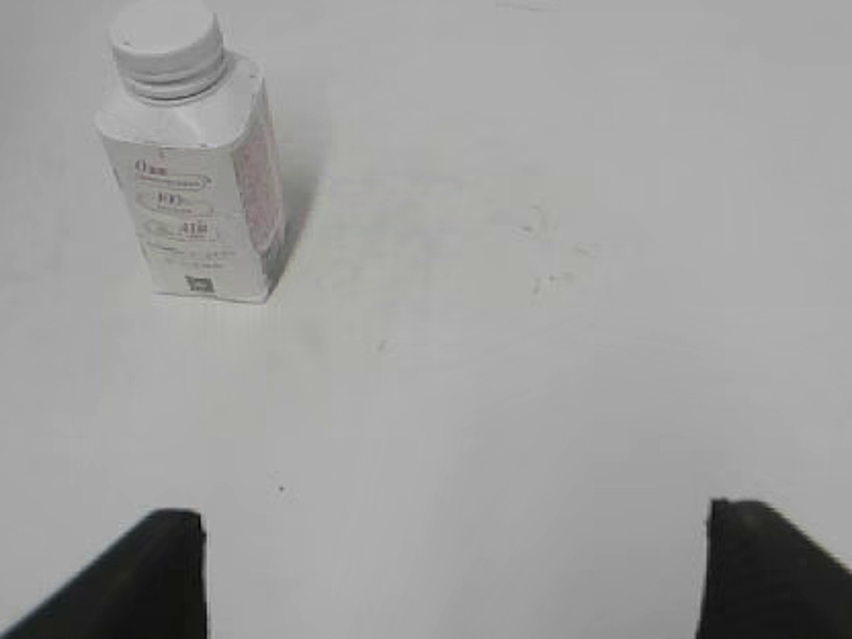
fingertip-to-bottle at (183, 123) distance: 29 cm
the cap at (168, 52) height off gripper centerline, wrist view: up: 3 cm
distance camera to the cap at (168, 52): 35 cm
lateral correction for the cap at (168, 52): left: 10 cm
